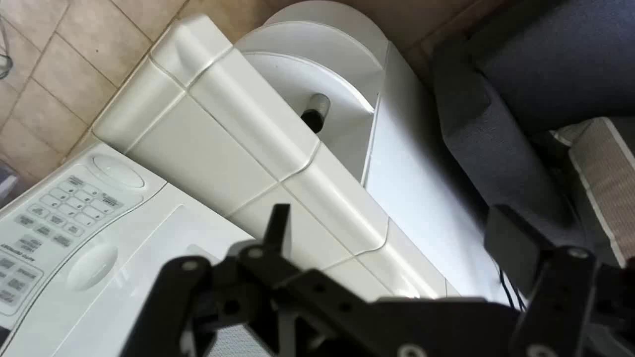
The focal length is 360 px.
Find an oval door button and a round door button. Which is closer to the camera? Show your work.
Oval door button: at (91, 268), depth ≈ 36.4 cm
Round door button: at (117, 171), depth ≈ 44.5 cm
Comparison: 36.4 < 44.5
Closer: oval door button
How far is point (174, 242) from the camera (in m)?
0.44
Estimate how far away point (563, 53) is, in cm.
73.5
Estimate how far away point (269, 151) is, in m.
0.44
